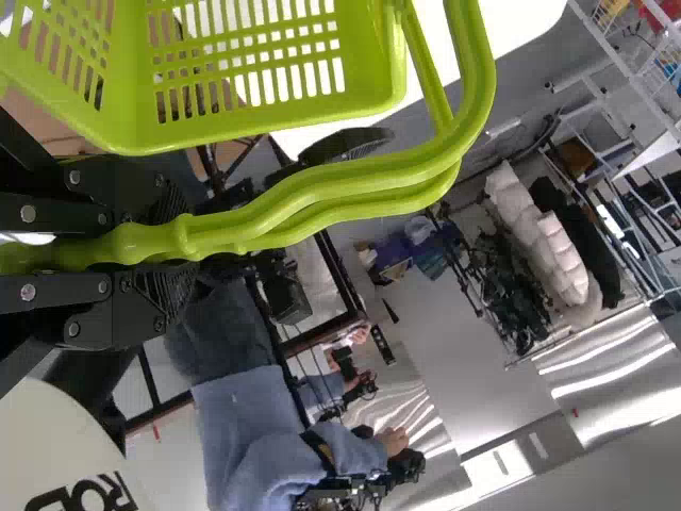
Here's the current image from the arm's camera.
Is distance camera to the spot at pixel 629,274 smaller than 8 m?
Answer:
yep
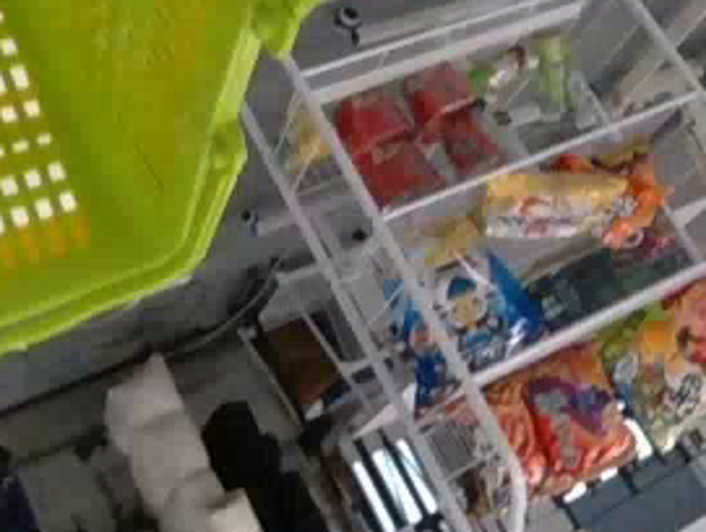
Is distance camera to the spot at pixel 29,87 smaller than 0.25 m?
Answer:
nope
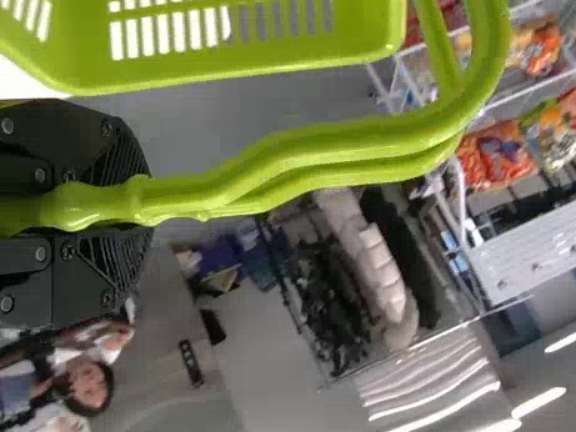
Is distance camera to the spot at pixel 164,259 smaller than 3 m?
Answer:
nope
